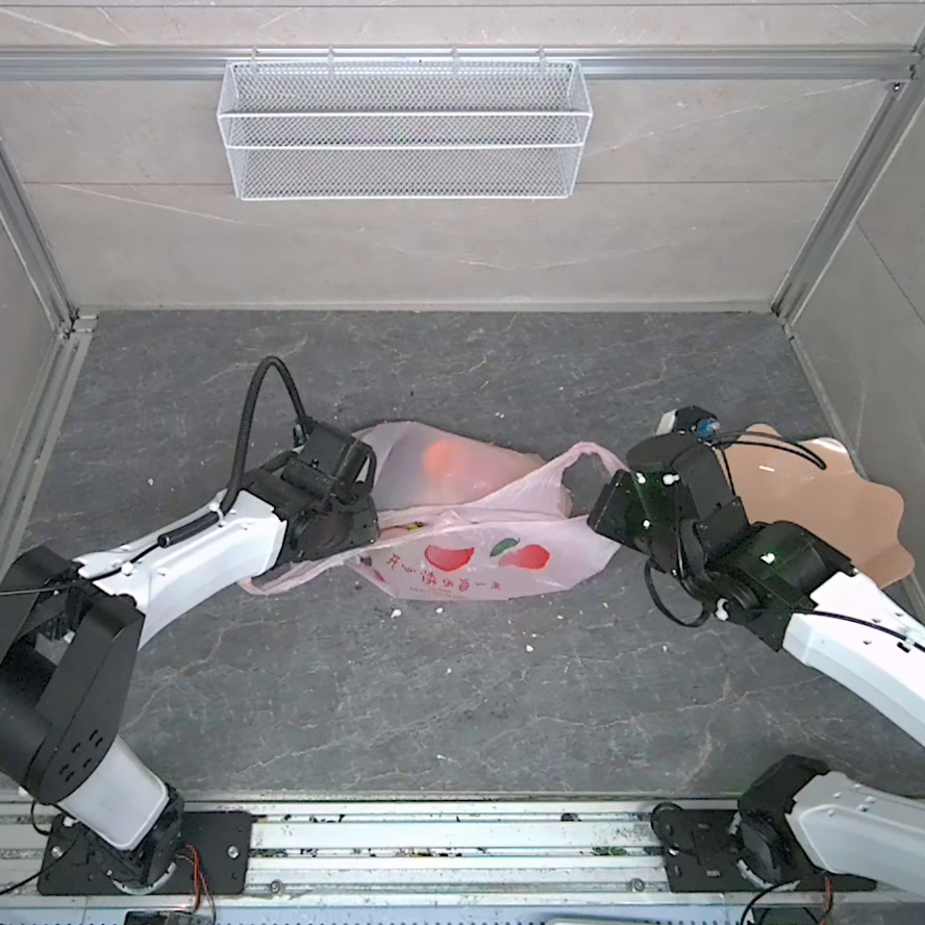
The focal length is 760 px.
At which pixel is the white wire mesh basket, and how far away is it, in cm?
(292, 142), 95.5 cm
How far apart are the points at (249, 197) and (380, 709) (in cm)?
63.6
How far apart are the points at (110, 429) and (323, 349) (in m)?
0.334
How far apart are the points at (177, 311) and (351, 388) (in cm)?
33.3
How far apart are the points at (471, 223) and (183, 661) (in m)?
0.719
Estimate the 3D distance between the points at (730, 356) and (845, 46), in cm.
45.0
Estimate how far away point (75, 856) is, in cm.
74.4
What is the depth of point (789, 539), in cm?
56.2
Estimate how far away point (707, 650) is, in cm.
88.6
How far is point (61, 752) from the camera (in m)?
0.446
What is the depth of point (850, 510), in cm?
96.5
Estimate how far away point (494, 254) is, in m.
1.189
